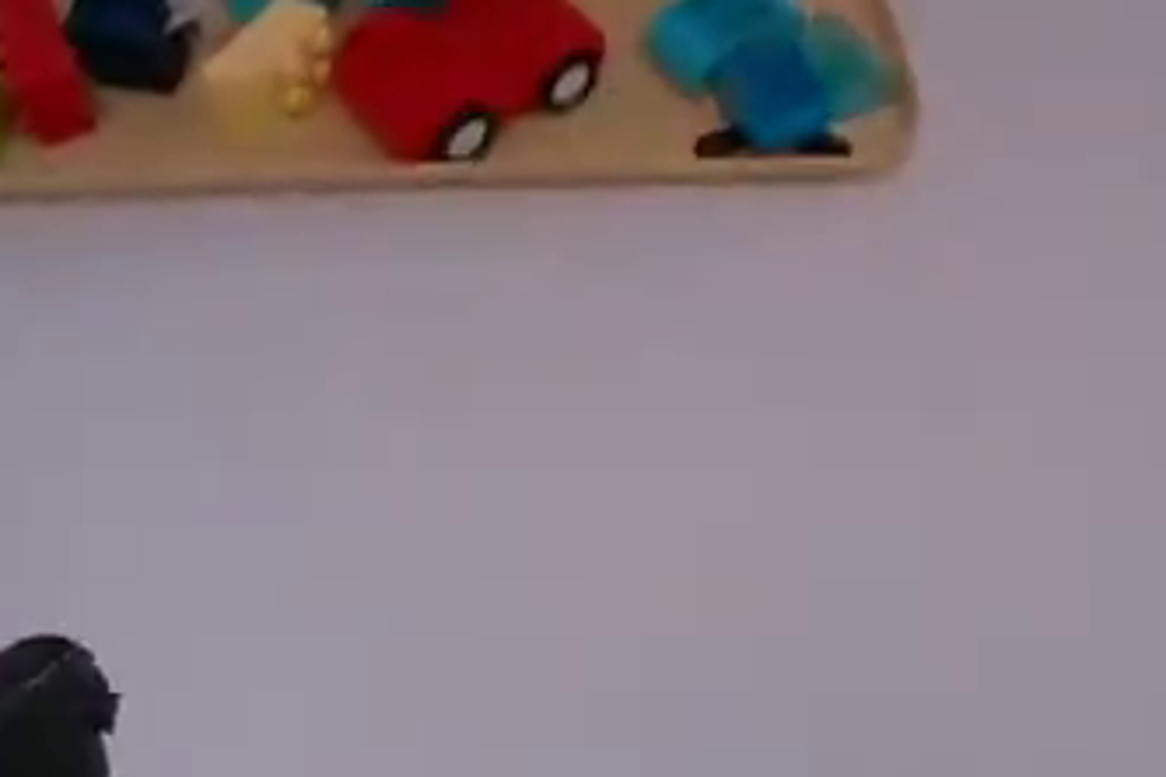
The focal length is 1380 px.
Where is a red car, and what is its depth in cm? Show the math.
Location: (428, 82)
Edges: (357, 119), (575, 7)
Apparent size = √((575 − 357)² + (119 − 7)²) = 245 px
Physical size ≈ 9.2 cm
Depth = focal length × physical size / apparent size = 1380 × 9.2 / 245 = 51.8 cm
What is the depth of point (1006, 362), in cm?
48.7
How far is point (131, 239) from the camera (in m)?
0.465
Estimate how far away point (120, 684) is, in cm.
37.5
